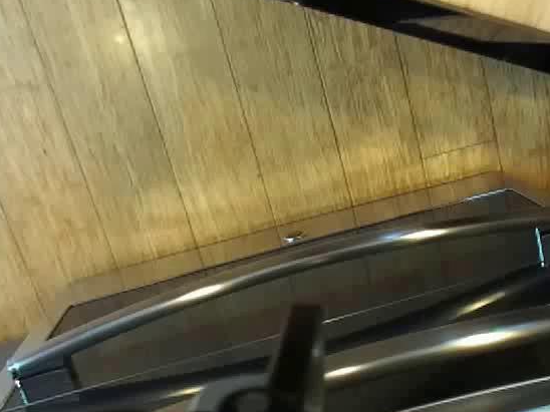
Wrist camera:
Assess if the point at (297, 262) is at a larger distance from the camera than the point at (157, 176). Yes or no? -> No
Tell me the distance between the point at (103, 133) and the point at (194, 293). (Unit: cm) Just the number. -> 49.2
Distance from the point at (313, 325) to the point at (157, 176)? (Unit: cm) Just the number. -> 112.2
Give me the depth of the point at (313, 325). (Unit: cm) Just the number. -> 14.5
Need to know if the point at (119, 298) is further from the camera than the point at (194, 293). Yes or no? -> Yes
